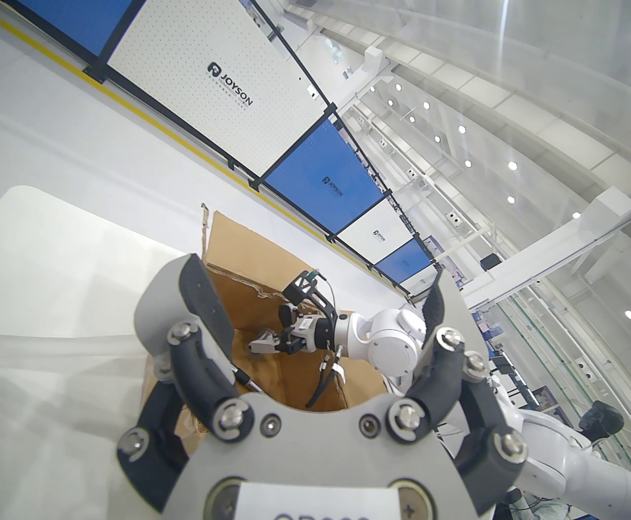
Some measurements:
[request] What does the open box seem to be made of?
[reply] Brown corrugated cardboard
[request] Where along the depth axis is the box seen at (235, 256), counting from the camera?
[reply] roughly 0.43m
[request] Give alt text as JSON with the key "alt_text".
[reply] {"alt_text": "Wrist-camera view past a gripper's jaws, showing a white robot arm reaching into an open container, with blue and white panels behind."}
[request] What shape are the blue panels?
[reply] The blue panels are rectangular.
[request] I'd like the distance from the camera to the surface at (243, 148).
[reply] roughly 2.22m
